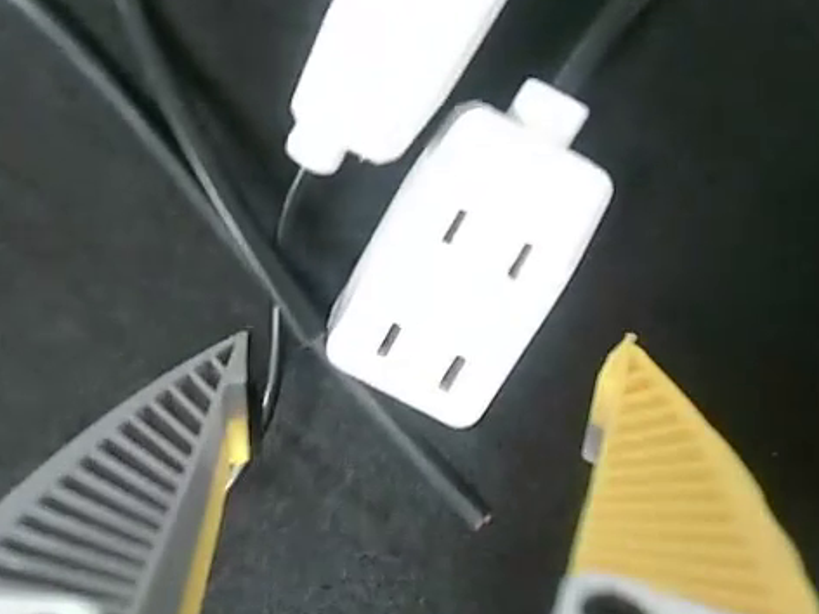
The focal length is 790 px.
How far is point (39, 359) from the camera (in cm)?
16.2
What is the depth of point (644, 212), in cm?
14.2
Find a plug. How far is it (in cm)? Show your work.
Location: (483, 235)
Edge pixels: (391, 396), (564, 94)
Size in pixels = √((564 − 391)² + (396 − 94)²) = 348 px
Physical size ≈ 5.7 cm
Depth = focal length × physical size / size in pixels = 790 × 5.7 / 348 = 12.9 cm
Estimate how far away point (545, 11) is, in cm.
13.5
